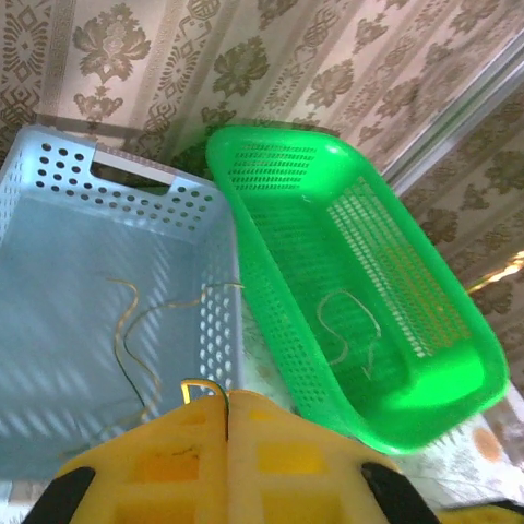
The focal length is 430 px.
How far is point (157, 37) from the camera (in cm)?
38.1
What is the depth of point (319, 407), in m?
0.38
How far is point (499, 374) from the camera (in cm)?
44.5
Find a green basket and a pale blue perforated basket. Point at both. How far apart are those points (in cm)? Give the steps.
Green basket: at (406, 360), depth: about 52.8 cm
Pale blue perforated basket: at (18, 382), depth: about 33.0 cm
Gap across the image: about 39.2 cm
Depth gap = 52.8 - 33.0 = 19.8 cm
Distance = sqrt(gap across the image^2 + depth gap^2) = sqrt(39.2^2 + 19.8^2) = 43.9 cm
